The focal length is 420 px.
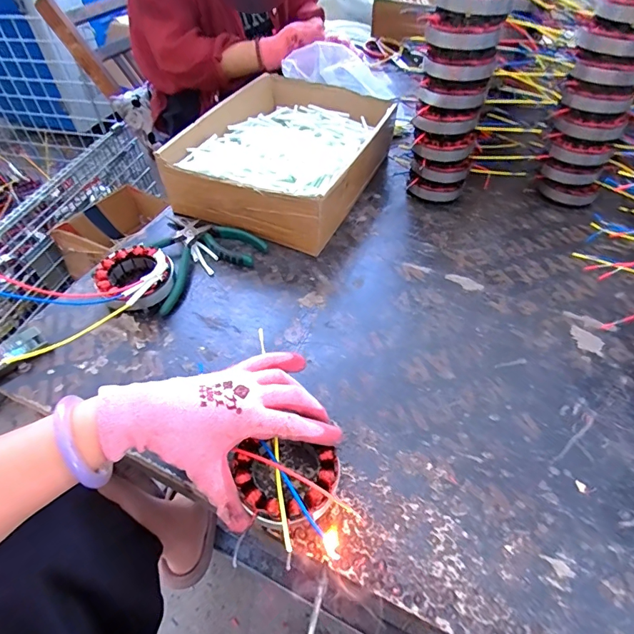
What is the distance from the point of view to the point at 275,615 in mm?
757

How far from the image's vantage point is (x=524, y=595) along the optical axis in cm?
30.9

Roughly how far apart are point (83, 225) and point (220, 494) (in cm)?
99.0

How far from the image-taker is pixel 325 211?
1.707 ft

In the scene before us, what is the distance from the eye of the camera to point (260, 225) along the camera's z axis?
558mm

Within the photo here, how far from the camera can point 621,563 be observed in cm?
32.3

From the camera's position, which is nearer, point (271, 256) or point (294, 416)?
point (294, 416)

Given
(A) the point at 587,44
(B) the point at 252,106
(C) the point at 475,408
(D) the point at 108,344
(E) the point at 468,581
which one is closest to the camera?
(E) the point at 468,581

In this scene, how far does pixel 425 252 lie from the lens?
57.0 centimetres

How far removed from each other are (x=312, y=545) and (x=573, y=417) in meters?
0.275

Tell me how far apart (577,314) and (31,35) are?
1411 mm

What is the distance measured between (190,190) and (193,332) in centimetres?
20.7

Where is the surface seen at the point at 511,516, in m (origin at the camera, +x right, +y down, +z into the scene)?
(0.160, 0.164, 0.346)

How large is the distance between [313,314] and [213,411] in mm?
204

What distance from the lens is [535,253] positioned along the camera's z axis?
0.573 m

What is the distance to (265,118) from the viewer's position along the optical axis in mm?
718

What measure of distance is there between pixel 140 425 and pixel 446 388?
11.32 inches

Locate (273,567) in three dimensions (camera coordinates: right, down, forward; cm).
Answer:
(-6.9, 40.0, 67.4)

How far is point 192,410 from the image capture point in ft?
1.019

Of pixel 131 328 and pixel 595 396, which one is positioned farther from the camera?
pixel 131 328

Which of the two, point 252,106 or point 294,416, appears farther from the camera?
point 252,106

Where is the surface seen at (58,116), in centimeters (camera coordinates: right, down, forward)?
(-78.4, -60.7, 127.8)

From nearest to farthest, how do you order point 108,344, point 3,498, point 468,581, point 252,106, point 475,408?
point 3,498 < point 468,581 < point 475,408 < point 108,344 < point 252,106
